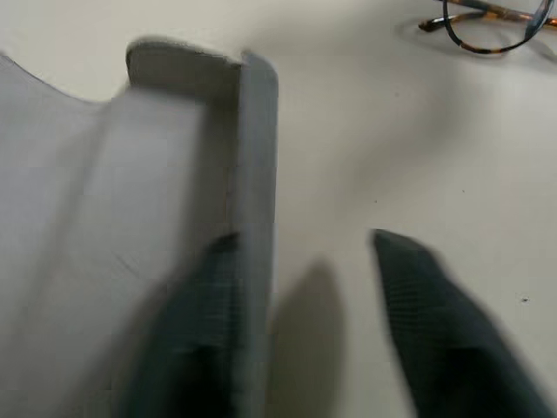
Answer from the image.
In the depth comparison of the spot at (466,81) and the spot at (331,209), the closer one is the spot at (331,209).
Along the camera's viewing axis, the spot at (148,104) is 14 cm out.
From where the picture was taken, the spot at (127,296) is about 10 cm away.
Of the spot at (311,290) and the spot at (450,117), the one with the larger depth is the spot at (450,117).
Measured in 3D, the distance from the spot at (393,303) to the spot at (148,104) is 12 cm.
